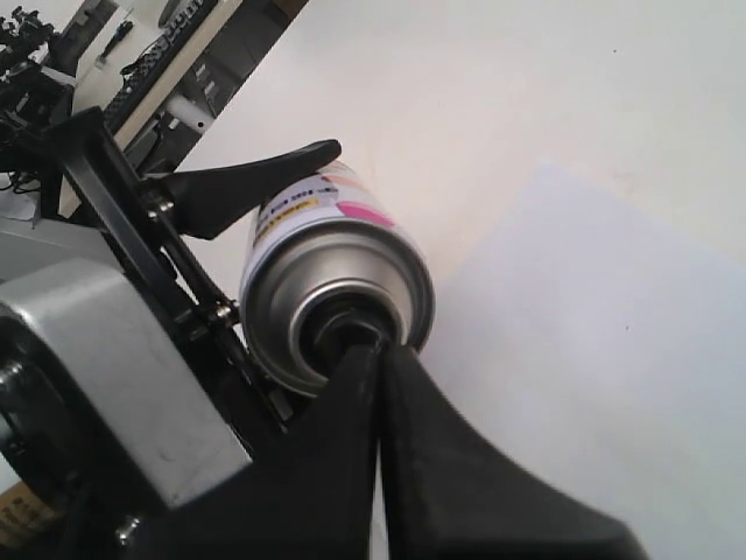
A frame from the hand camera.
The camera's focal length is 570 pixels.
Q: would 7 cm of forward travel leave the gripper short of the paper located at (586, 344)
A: yes
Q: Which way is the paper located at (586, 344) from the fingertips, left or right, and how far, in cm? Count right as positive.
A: 11.6
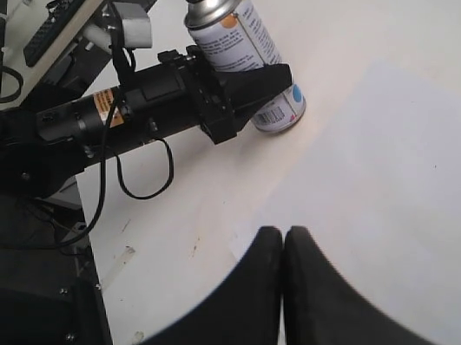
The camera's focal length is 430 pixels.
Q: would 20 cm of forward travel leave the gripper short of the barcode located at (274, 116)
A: yes
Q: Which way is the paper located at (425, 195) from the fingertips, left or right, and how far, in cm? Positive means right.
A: 11.3
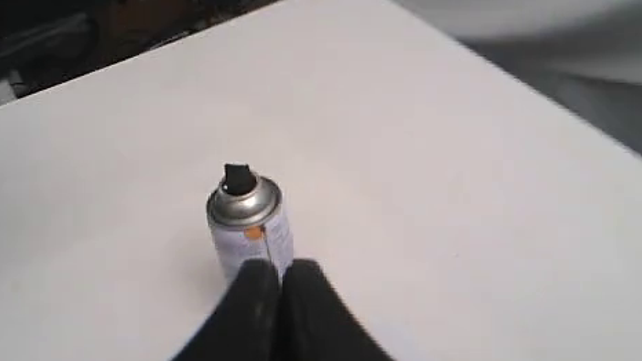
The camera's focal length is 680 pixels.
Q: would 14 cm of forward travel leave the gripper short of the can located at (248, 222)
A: yes
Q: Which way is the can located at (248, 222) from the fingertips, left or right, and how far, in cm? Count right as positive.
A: -1.4
